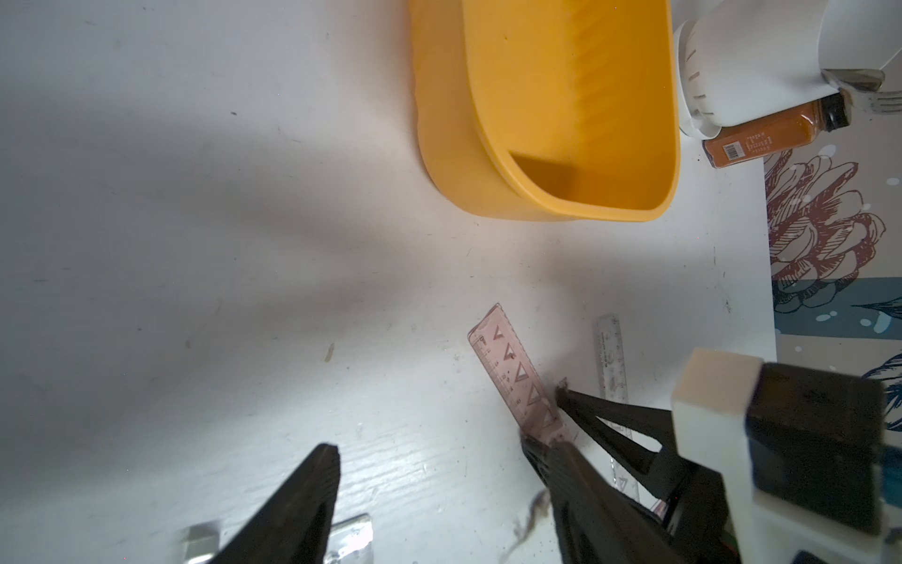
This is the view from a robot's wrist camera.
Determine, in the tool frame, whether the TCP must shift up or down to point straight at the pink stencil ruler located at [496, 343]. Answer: Down
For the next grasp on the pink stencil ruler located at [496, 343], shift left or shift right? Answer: Right
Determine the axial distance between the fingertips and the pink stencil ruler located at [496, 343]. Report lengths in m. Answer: 0.095 m
